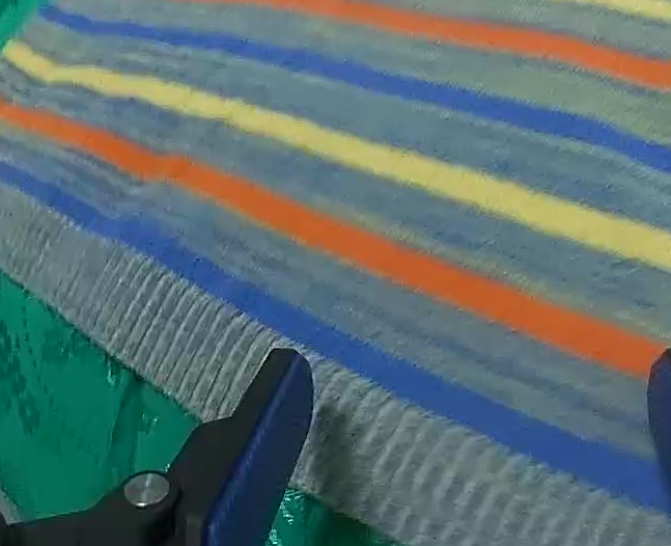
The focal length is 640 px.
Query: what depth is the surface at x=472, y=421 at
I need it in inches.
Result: 5.2
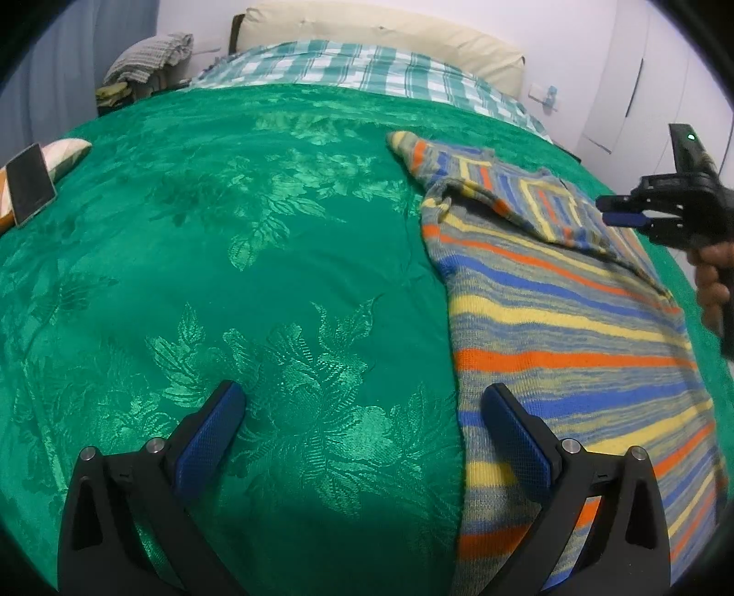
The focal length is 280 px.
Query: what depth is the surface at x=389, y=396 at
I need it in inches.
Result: 4.0
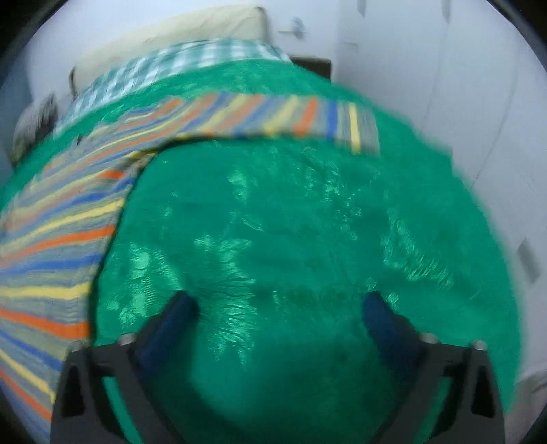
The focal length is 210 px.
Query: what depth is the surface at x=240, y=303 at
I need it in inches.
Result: 4.5
